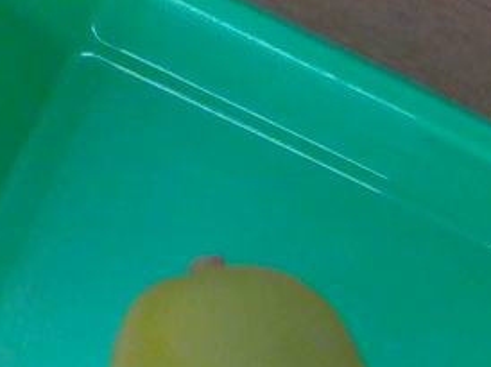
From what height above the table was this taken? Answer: approx. 46.4 cm
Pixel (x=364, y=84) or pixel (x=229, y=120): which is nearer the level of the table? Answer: pixel (x=229, y=120)
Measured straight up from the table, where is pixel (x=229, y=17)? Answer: approx. 12.9 cm
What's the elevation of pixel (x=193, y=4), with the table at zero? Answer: approx. 13.0 cm
